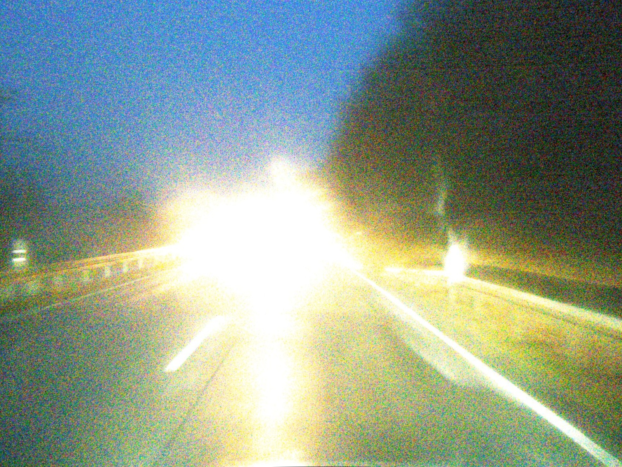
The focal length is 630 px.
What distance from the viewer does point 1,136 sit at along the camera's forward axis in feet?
67.6

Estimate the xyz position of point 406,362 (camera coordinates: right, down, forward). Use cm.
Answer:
(112, 145, 736)

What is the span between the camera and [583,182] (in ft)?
48.5

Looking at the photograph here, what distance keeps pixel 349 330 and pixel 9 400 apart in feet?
16.7

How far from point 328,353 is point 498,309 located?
510 centimetres

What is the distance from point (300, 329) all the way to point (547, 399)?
14.1ft

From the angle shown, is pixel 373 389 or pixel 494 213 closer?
pixel 373 389

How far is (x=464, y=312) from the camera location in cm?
1187

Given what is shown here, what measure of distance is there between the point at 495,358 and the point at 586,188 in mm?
7769

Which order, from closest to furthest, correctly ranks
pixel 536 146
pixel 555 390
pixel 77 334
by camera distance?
pixel 555 390 < pixel 77 334 < pixel 536 146

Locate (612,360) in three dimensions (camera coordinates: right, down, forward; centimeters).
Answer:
(361, 144, 746)

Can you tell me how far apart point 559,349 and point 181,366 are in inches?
186

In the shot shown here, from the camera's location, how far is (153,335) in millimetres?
8946

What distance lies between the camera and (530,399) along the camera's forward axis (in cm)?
582

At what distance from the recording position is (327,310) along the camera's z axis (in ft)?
38.8

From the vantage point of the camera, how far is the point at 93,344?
8.22 m

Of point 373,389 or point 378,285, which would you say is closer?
point 373,389

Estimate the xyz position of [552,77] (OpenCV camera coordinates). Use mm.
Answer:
(6092, -3753, 15713)

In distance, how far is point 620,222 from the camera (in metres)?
10.7

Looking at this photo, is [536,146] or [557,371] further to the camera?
[536,146]

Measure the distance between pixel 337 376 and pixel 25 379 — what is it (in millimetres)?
3135

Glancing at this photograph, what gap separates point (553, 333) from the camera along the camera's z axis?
9.22 meters

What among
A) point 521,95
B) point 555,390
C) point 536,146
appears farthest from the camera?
point 521,95
